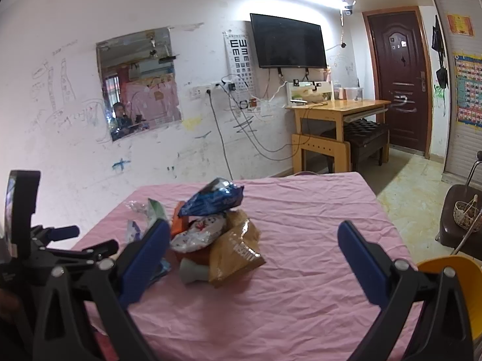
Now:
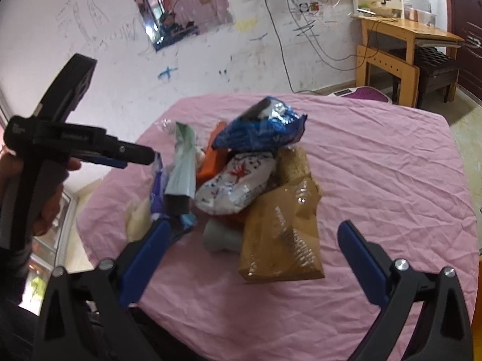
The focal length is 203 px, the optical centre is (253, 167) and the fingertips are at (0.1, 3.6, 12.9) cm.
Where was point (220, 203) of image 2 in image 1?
[191, 243]
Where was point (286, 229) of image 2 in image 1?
[237, 245]
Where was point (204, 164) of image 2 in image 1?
[173, 227]
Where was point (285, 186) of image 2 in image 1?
[233, 228]
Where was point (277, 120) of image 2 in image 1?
[225, 190]
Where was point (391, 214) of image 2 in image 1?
[315, 241]
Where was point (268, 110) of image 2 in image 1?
[218, 185]
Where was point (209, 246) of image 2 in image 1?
[184, 277]
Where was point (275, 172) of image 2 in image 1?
[225, 225]
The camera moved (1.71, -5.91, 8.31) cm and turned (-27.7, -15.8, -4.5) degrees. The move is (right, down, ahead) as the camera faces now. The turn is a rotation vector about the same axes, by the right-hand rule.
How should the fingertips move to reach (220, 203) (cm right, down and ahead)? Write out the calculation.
Same point in image 1: (191, 243)
Lens distortion: too large to triangulate
Depth by eye ≈ 16.5 cm
Right of the camera = (x - centre x) × depth / focal length = (220 - 253) × 16.5 / 203 = -2.7 cm
Down from the camera = (y - centre y) × depth / focal length = (203 - 167) × 16.5 / 203 = 2.9 cm
From the fingertips = (right, down, depth) - fingertips = (-2.7, 2.9, 16.5) - (0.1, 3.6, 12.9) = (-2.8, -0.7, 3.6) cm
Between the fingers? no
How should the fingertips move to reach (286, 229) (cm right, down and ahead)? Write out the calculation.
Same point in image 1: (237, 245)
Lens distortion: small
Without the rotation = (237, 245) rotated by (27.7, 15.8, 4.5) degrees = (292, 144)
Parallax in y = 144 - 229 = -85 px
Pixels from centre = 144 - 167 = -23 px
Depth = (focal length × move down - pixels from centre × move ahead) / parallax = (203 × (-5.91) - (-23) × 8.31) / (-85) = (-1199.73 - (-191.13)) / (-85) = -1008.6 / (-85) = 11.9 cm
Right of the camera ≈ 2.0 cm
Down from the camera ≈ 3.8 cm
From the fingertips = (right, down, depth) - fingertips = (2.0, 3.8, 11.9) - (0.1, 3.6, 12.9) = (1.9, 0.2, -1.0) cm
Between the fingers? yes
